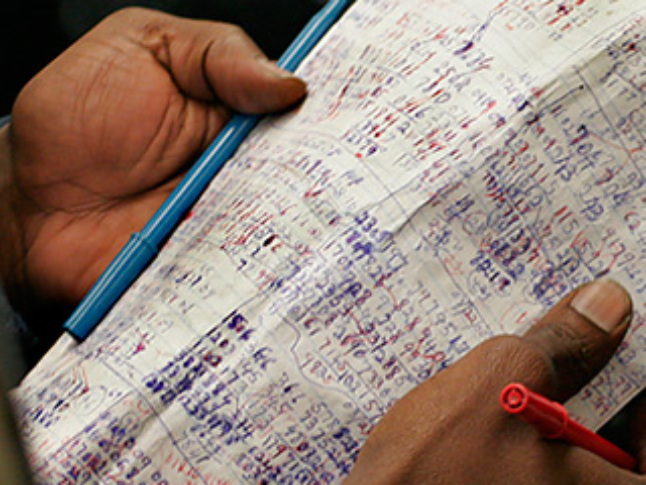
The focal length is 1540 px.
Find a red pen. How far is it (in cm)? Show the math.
Location: (560, 425)
Edges: (503, 391), (634, 467)
Apparent size = √((634 - 503)² + (467 - 391)²) = 151 px
True size ≈ 4.6 cm
Depth = focal length · true size / apparent size = 1540 · 4.6 / 151 = 46.9 cm
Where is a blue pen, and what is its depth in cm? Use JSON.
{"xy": [194, 182], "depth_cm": 49.6}
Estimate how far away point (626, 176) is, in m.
0.468
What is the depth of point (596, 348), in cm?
46.8
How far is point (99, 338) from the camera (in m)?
0.489
